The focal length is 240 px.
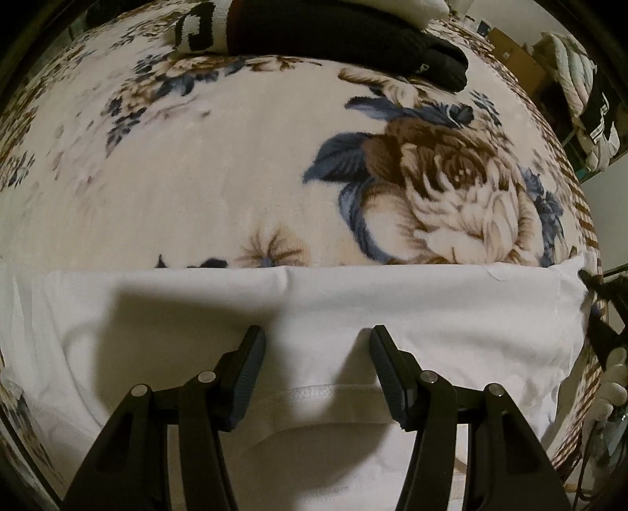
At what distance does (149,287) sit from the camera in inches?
4.01

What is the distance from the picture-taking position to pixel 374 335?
108 millimetres

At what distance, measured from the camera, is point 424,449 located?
43 mm

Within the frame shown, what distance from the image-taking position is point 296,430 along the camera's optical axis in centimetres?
10.4

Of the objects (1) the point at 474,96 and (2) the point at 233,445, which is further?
(1) the point at 474,96

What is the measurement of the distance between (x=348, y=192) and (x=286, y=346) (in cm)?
9.0

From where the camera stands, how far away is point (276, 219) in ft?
0.407

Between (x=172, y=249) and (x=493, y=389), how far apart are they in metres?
0.161

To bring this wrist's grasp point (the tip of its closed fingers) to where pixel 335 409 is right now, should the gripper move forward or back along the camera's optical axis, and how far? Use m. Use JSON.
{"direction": "back", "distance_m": 0.022}

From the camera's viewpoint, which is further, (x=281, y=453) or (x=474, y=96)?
(x=474, y=96)

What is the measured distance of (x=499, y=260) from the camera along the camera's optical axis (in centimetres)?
13.8

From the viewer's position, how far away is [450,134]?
0.517 ft

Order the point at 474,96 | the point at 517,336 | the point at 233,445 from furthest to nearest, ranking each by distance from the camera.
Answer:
the point at 474,96 > the point at 517,336 > the point at 233,445

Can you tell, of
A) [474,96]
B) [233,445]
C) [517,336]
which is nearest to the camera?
[233,445]

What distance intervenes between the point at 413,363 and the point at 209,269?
102 mm

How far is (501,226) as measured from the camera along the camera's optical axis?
14.6cm

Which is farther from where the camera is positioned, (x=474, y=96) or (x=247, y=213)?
(x=474, y=96)

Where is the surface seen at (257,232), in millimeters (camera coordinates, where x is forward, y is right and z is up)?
(122, -31, 18)

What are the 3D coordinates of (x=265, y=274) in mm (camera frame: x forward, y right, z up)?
(112, -24, -3)

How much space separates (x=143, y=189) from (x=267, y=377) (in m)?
0.135

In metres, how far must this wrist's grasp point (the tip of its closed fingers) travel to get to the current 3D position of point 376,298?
0.038

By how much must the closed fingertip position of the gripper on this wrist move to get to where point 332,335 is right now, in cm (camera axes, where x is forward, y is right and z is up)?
(-1.5, 0.8, 0.1)

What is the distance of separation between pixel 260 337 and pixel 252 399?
0.035 m

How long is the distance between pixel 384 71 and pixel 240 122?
0.160m

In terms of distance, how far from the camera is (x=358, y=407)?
0.357ft

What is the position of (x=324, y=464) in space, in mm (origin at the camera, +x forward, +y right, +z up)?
(100, 5, -109)

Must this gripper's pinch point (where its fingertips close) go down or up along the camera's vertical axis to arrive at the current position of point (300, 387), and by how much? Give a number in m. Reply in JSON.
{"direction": "down", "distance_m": 0.025}
